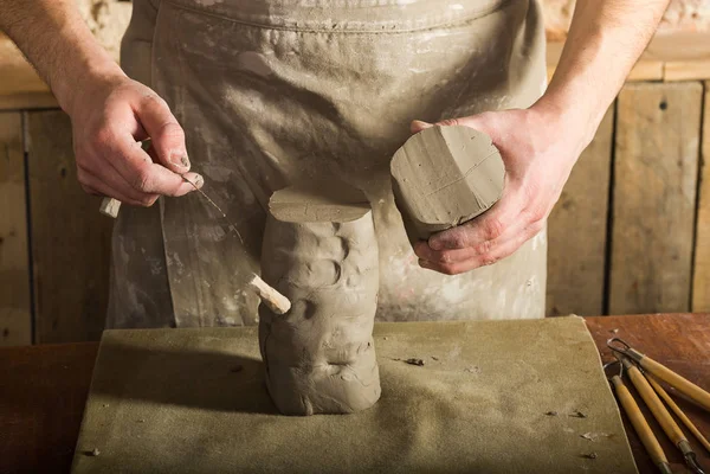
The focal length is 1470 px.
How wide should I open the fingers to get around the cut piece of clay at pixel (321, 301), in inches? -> Something like 3.7 in.
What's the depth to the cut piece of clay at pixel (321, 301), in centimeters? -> Looks like 118.8 cm.
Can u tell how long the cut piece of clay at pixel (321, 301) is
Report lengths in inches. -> 7.3 in end to end.
